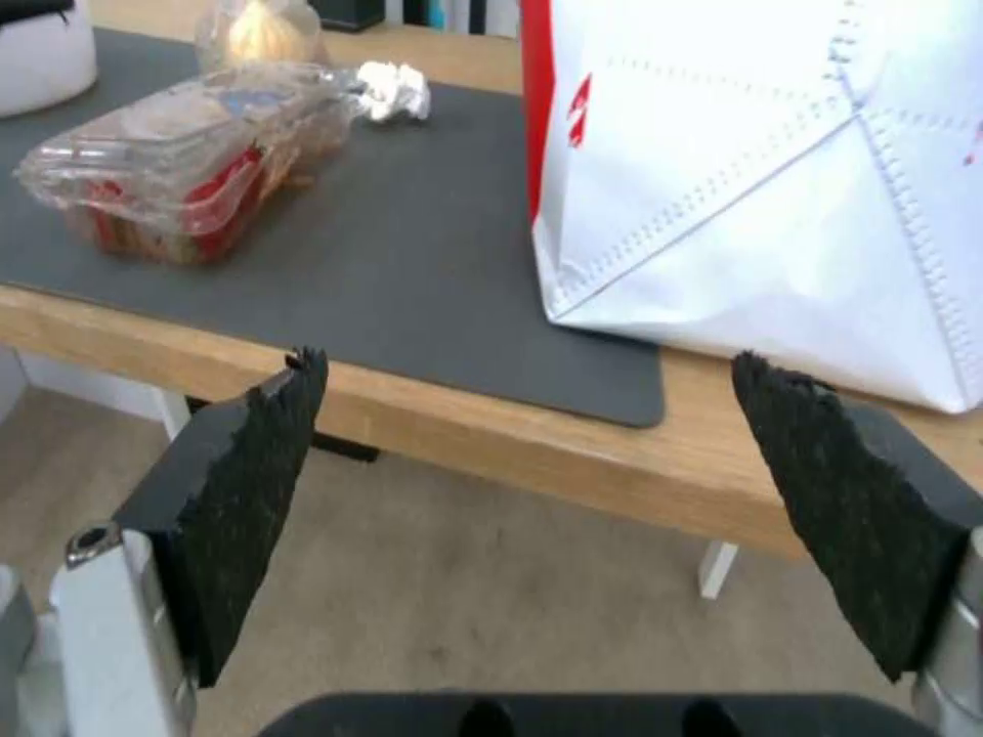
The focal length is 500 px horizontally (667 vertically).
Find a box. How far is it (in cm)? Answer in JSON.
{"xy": [184, 155], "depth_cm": 27.3}
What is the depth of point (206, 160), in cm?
27.4
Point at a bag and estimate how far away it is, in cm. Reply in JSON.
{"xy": [767, 173], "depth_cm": 19.7}
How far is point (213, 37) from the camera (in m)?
0.422
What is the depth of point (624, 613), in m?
0.979
